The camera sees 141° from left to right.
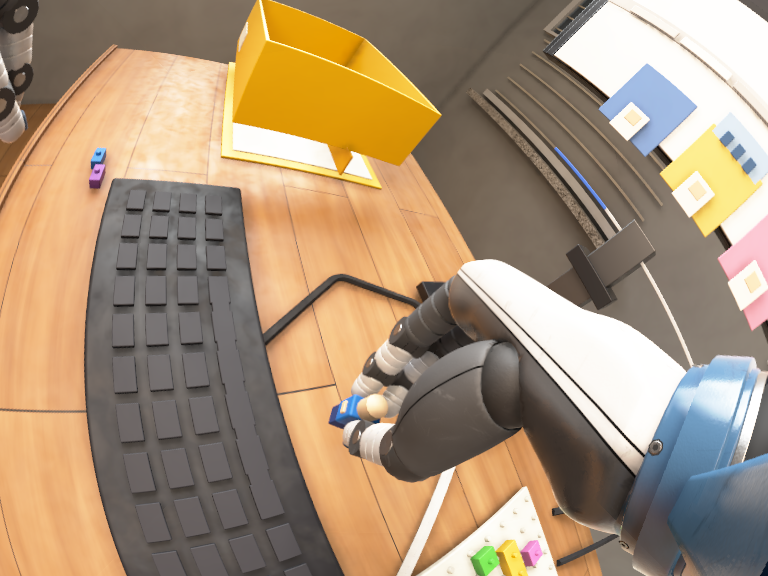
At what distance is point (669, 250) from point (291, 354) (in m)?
1.665

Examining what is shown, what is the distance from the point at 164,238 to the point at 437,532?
1.543 ft

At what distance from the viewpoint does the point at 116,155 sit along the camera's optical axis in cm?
31.1

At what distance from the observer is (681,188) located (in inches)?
9.52

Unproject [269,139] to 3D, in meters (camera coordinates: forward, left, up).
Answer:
(0.516, 0.216, 0.280)

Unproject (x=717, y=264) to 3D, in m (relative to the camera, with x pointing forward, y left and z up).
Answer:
(0.846, -1.548, 0.109)

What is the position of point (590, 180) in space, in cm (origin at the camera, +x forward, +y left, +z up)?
(136.4, -111.9, 58.2)

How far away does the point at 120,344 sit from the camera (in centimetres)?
20.4

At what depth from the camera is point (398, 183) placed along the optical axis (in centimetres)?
71.6

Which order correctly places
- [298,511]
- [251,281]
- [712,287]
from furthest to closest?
1. [712,287]
2. [251,281]
3. [298,511]

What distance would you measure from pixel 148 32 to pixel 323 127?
5.492 feet

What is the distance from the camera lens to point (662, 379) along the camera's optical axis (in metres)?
0.054

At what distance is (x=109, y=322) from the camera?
20.9 cm

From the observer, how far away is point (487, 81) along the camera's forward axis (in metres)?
1.820

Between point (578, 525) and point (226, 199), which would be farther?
point (578, 525)

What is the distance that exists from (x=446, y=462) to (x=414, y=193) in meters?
0.694

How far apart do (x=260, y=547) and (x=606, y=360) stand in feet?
0.928

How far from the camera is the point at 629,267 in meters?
0.308

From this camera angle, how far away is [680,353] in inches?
39.03

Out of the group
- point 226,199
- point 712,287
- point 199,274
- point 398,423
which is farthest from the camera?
point 712,287

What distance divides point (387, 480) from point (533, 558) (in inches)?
10.92

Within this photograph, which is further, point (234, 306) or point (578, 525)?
point (578, 525)

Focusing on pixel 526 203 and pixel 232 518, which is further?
pixel 526 203
